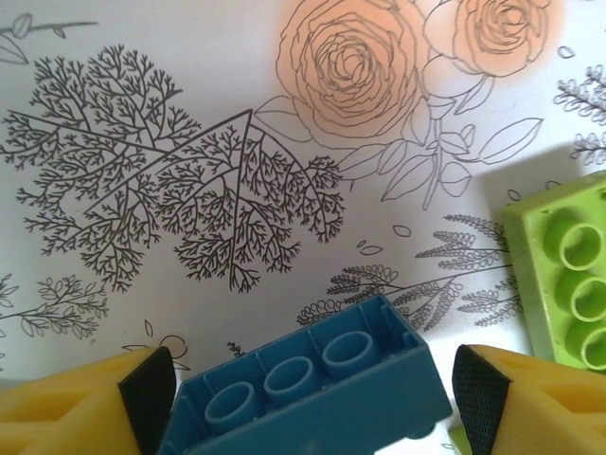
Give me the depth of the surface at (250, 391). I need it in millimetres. 81 millimetres from the camera.
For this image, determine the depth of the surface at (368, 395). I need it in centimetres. Roughly 7.6 centimetres from the viewpoint.
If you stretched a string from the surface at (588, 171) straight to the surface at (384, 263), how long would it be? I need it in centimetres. Looks like 6.6 centimetres.
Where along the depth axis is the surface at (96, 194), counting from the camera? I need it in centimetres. I'd say 9.3 centimetres.
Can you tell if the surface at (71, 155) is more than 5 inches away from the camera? no
